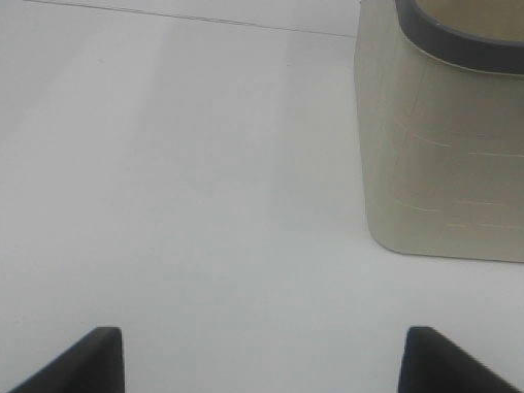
Determine the axial distance between the fingertips and the beige basket @ (479, 155). (Unit: m) Answer: 0.23 meters
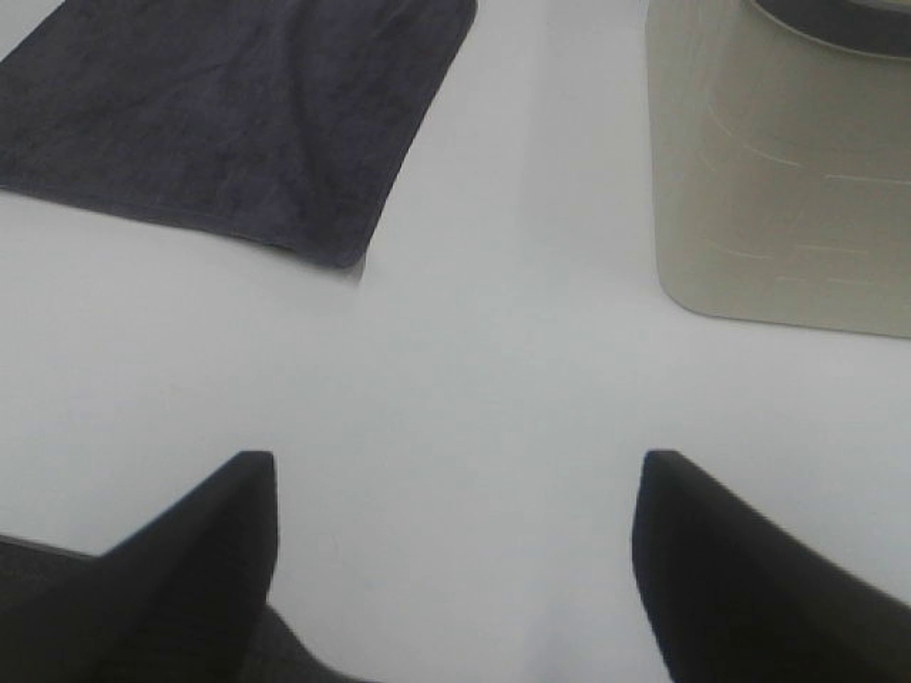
Determine the axial distance between the fingertips and the beige basket @ (776, 199). (Unit: m) Answer: 0.22 meters
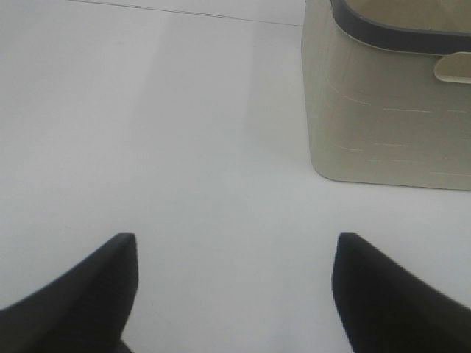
Determine the axial distance between the fingertips and the beige bin @ (383, 110). (Unit: m) Answer: 0.23 meters
